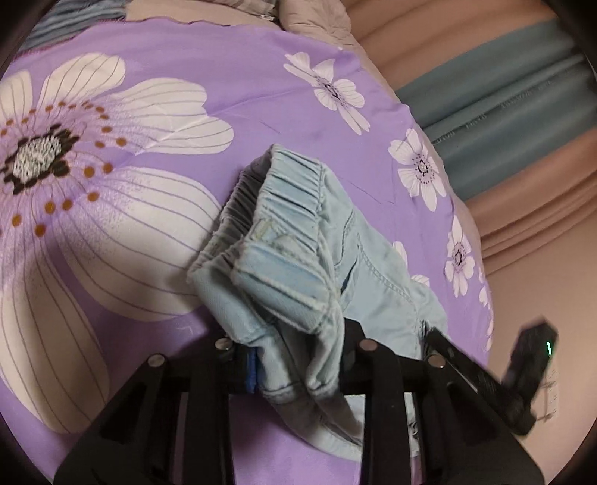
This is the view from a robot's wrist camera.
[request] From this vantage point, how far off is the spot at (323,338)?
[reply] It's about 8.0 centimetres away.
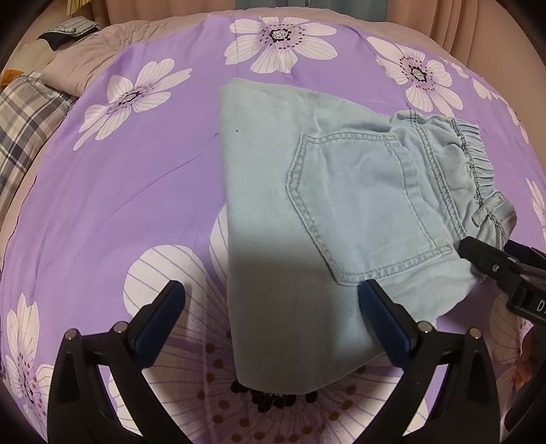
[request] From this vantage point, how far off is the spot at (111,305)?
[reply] It's about 10.1 centimetres away.
